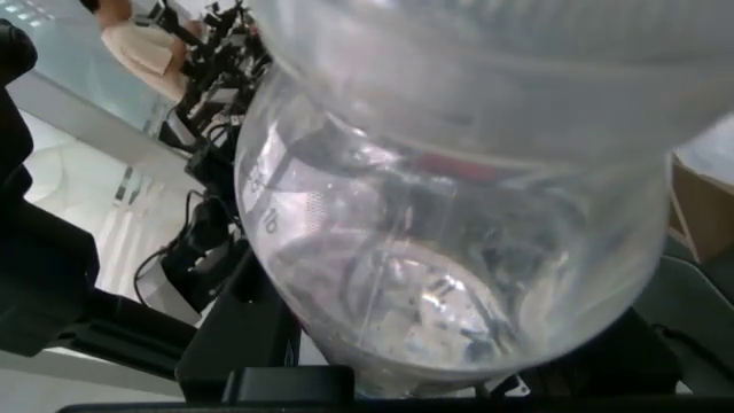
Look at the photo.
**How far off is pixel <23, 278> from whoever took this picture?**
roughly 23.2cm

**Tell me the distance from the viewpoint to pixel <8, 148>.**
roughly 21.0cm

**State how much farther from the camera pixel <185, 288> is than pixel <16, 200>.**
roughly 37.1cm

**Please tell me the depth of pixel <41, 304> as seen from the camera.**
roughly 24.3cm

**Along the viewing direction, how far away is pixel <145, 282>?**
roughly 59.2cm

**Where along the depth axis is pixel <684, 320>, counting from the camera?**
roughly 94.3cm

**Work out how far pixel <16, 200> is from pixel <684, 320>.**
roughly 129.1cm

